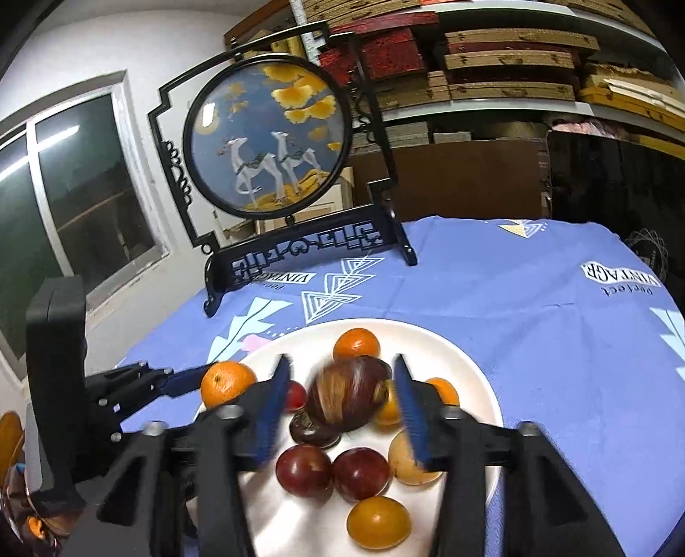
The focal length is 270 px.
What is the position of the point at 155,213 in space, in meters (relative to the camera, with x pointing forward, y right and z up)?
(1.121, -0.958, 0.346)

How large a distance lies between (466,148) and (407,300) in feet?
2.835

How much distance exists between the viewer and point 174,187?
1.378 feet

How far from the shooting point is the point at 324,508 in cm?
13.8

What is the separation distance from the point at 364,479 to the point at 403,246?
0.372 m

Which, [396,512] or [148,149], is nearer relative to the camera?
[396,512]

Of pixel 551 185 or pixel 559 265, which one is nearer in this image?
pixel 559 265

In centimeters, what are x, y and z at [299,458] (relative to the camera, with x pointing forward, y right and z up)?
(14.6, -2.8, -11.7)

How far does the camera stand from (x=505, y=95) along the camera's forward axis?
70.5 cm

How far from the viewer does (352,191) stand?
122.8 centimetres

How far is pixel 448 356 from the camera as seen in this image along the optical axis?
0.686ft

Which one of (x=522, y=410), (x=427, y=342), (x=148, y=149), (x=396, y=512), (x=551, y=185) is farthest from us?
(x=148, y=149)

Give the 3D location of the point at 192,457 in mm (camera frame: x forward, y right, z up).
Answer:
(59, -46, -54)

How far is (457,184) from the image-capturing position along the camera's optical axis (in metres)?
0.976

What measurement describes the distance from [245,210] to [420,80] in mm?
903

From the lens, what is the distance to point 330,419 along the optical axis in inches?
6.72

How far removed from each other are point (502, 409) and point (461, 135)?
3.544ft

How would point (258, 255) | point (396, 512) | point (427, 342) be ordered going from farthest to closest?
1. point (258, 255)
2. point (427, 342)
3. point (396, 512)

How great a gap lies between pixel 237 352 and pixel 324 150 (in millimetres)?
341

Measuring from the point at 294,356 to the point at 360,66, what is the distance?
0.451 metres

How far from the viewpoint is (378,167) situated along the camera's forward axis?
3.680ft

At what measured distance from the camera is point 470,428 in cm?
6.2

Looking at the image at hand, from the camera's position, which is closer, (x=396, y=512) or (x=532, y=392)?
(x=396, y=512)
